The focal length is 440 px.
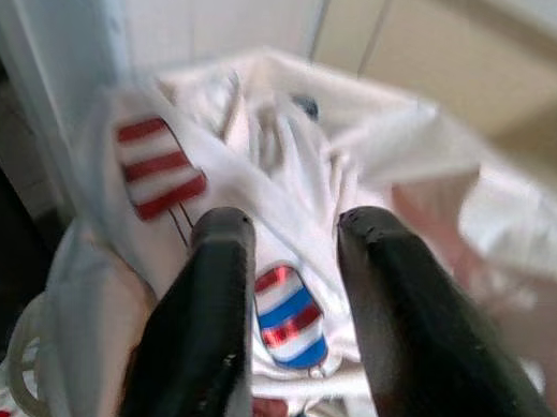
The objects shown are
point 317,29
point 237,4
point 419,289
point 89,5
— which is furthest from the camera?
point 317,29

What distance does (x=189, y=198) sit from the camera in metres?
0.210

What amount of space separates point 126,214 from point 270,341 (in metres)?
0.091

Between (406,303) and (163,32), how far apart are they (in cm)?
31.5

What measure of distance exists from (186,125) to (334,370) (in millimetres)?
140

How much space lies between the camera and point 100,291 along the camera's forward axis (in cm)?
19.5

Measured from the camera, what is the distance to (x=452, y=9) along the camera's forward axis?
0.383m

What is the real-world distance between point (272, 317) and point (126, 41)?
232 millimetres

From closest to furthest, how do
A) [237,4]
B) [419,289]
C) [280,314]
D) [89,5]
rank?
1. [419,289]
2. [280,314]
3. [89,5]
4. [237,4]

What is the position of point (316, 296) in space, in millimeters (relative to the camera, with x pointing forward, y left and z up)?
(187, -16, -37)

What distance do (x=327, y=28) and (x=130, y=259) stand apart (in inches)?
15.23

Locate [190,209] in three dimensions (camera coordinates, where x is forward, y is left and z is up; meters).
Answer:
(0.208, 0.042, 0.000)

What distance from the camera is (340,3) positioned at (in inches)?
17.96

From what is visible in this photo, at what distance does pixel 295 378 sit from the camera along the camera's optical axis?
0.184 meters

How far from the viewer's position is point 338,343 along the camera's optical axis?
0.618 feet

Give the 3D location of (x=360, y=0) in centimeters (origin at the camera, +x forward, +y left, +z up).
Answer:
(43.9, -8.3, 21.3)

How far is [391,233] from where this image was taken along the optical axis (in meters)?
0.082

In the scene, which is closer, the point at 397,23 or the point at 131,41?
the point at 131,41

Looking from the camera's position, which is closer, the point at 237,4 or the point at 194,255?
the point at 194,255

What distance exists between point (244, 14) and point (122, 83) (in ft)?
0.419

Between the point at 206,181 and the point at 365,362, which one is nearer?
the point at 365,362

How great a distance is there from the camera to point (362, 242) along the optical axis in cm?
8.3

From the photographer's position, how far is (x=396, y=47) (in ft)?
1.453
